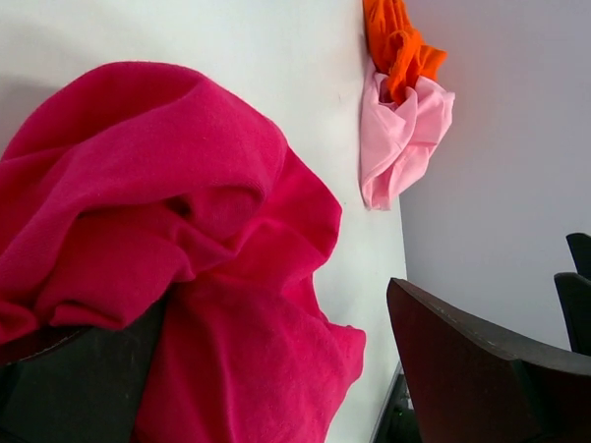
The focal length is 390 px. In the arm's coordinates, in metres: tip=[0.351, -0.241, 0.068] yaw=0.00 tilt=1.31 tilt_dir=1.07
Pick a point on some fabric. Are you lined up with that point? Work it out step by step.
Fabric: pixel (401, 135)
Going straight down, the gripper lands at: (273, 286)
Gap right in the picture ≈ 0.363 m
Gap up in the picture ≈ 0.199 m
Picture right, in the arm's axes = (cos(yaw), sin(yaw)) = (cos(0.00), sin(0.00)) = (1.000, 0.000)
Picture up, in the arm's axes = (-sin(yaw), cos(yaw)) = (0.000, 1.000)
Move = gap right × picture right + gap up × picture up = 0.363 × (1.000, 0.000) + 0.199 × (0.000, 1.000) = (0.363, 0.199) m
Goal = tip + move = (0.351, -0.241) + (0.363, 0.199) = (0.714, -0.042) m
Distance to move = √(0.363² + 0.199²) = 0.414 m
Lined up (within 0.02 m)? 0.414 ≥ 0.02, so no
